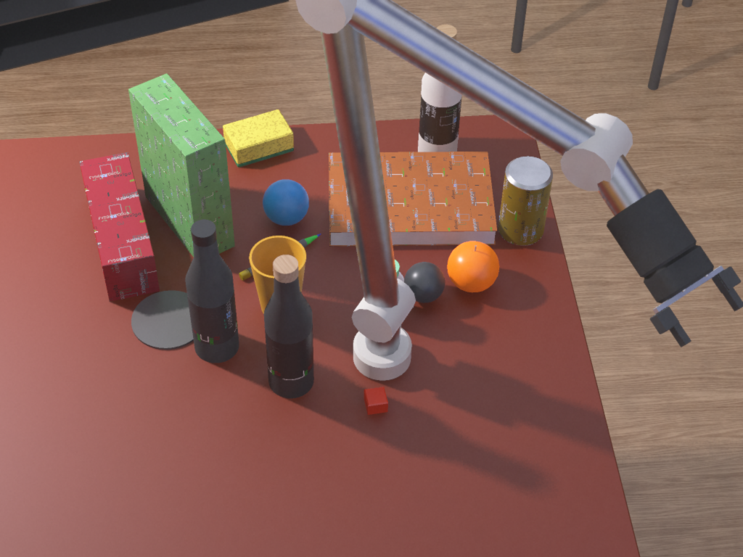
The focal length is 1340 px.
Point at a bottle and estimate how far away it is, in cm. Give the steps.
Position in the image: (289, 333)
Edge pixels: (265, 327), (312, 325)
Size in the image = sqrt((312 - 265)^2 + (327 - 325)^2) = 47 px
Real size ≈ 5.8 cm
Depth = focal length * real size / size in the image = 1340 * 5.8 / 47 = 165.4 cm
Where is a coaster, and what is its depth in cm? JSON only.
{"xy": [163, 320], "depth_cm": 181.9}
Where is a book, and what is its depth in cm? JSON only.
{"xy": [424, 199], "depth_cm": 194.2}
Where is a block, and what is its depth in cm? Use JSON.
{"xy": [376, 400], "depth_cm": 171.6}
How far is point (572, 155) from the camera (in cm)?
143.5
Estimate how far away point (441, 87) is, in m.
1.922
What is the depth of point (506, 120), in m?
1.426
